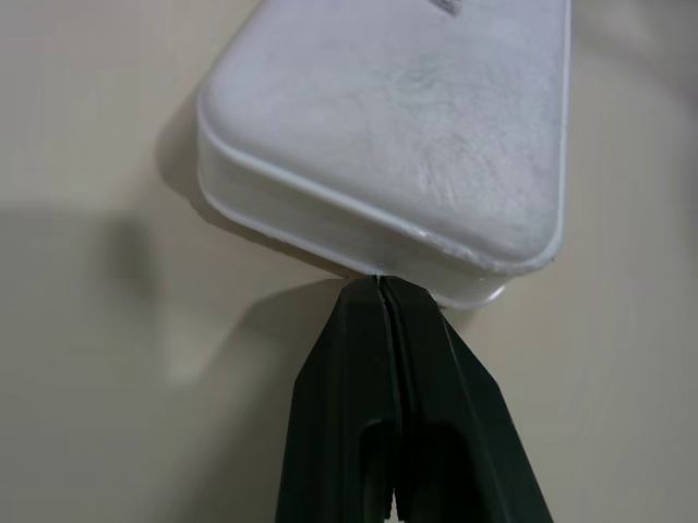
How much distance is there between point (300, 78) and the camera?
86 mm

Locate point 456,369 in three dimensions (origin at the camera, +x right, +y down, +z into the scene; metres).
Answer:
(0.016, 0.016, 0.063)

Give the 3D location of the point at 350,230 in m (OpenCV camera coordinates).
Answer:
(0.000, -0.007, 0.088)

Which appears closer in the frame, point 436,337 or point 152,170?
point 436,337

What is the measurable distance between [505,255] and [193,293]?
65 mm

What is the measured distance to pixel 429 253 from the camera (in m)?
0.086

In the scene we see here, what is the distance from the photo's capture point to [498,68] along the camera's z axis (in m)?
0.103

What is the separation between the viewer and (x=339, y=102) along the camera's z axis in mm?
85

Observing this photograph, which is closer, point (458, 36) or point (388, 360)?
point (388, 360)

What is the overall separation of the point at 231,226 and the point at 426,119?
50mm

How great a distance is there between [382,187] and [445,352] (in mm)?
32

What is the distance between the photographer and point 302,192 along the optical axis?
8.2 centimetres

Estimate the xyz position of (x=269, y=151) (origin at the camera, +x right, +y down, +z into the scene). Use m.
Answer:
(-0.014, -0.020, 0.079)

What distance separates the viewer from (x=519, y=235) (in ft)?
0.276

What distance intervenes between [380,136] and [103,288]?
6.4cm

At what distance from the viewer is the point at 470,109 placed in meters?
0.094

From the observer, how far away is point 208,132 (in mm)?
80

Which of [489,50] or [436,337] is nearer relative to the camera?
[436,337]

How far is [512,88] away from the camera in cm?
10.1

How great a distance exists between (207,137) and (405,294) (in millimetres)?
47

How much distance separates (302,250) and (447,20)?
0.069 m
